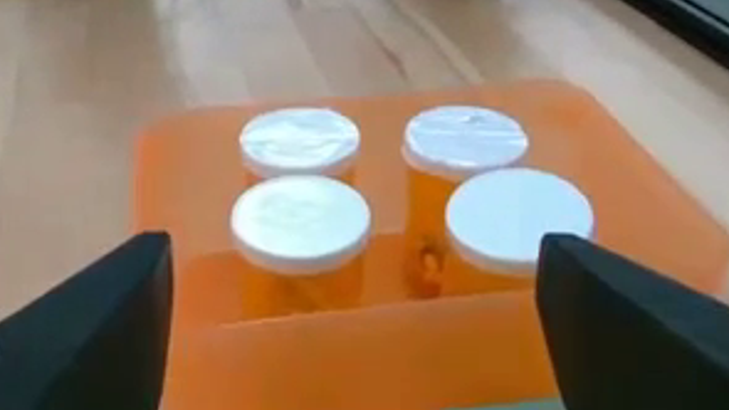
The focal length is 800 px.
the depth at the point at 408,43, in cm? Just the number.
54.0
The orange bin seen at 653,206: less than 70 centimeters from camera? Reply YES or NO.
YES
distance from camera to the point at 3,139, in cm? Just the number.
40.5
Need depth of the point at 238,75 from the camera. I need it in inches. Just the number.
19.1
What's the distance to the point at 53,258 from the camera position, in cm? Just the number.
33.1
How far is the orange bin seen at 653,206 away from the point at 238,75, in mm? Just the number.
280
